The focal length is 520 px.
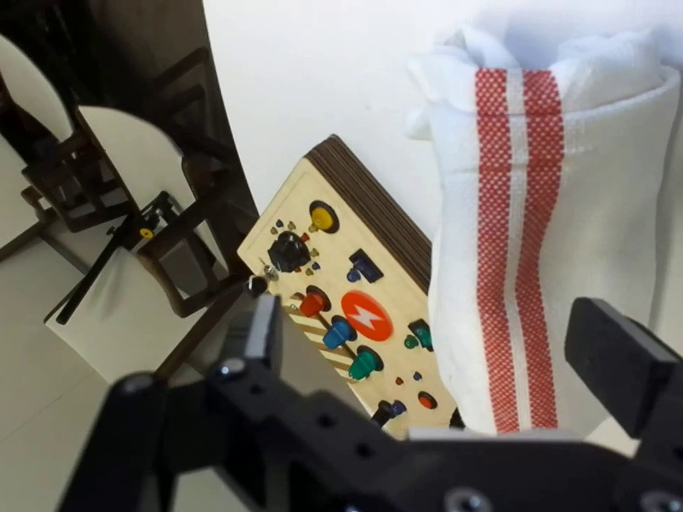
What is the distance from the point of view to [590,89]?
0.17 m

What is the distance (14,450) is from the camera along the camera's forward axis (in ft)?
4.64

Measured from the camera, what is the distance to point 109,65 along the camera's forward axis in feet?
6.73

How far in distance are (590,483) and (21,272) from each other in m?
2.19

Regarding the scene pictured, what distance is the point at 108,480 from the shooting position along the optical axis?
0.08 metres

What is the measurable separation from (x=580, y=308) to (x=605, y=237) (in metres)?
0.06

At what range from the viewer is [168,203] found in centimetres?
145.7

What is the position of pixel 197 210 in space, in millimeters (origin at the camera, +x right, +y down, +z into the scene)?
(-319, -100, 1143)

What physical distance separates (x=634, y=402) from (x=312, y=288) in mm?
257

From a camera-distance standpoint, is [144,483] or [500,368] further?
[500,368]

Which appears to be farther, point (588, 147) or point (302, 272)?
point (302, 272)

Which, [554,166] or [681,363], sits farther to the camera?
[554,166]

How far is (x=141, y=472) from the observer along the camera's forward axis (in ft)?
0.27

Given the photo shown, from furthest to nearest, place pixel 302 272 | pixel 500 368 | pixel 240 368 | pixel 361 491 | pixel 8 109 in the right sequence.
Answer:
pixel 8 109
pixel 302 272
pixel 500 368
pixel 240 368
pixel 361 491

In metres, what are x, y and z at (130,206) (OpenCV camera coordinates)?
(-0.680, -0.159, 1.661)

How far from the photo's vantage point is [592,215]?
0.641 ft

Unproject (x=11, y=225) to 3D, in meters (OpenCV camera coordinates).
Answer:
(-1.286, -0.118, 1.997)

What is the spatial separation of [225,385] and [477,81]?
12.5 cm

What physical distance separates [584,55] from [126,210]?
1.67m

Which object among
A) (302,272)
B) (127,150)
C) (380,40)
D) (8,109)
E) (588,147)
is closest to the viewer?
(588,147)

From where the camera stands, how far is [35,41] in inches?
71.80

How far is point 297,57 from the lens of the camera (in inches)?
11.96

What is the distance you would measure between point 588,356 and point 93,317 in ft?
5.45
